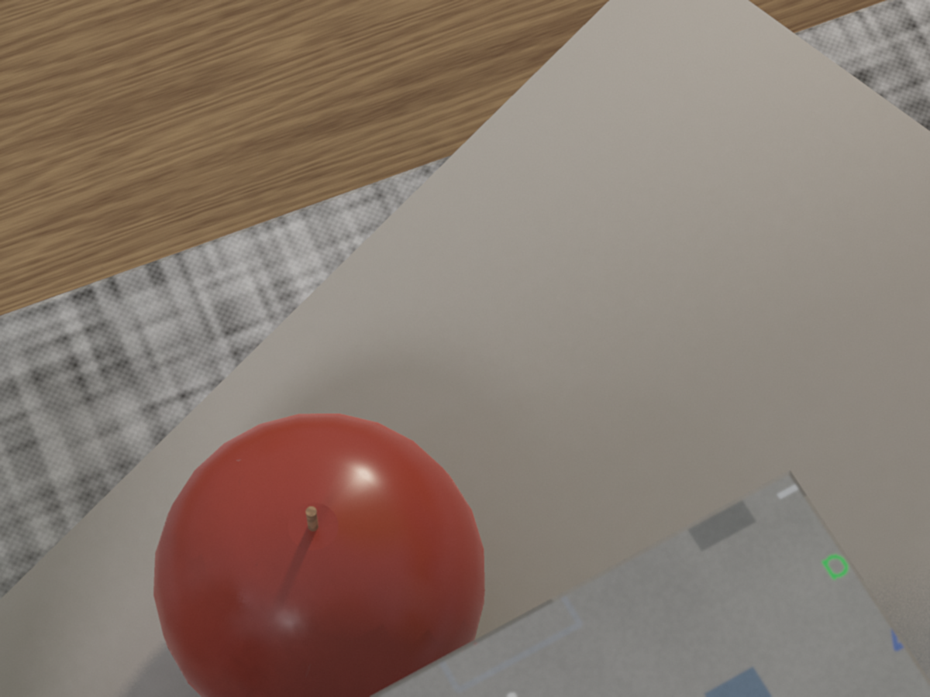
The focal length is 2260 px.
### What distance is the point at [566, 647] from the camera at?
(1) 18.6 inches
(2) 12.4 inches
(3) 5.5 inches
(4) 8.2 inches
2

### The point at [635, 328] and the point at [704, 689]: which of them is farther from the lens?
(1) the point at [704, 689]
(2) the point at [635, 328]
2

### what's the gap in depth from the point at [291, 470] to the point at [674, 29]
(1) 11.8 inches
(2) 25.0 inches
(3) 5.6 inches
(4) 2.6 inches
3

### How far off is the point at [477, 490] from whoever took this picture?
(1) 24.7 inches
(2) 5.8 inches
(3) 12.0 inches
1

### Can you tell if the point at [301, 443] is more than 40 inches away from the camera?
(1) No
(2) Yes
1

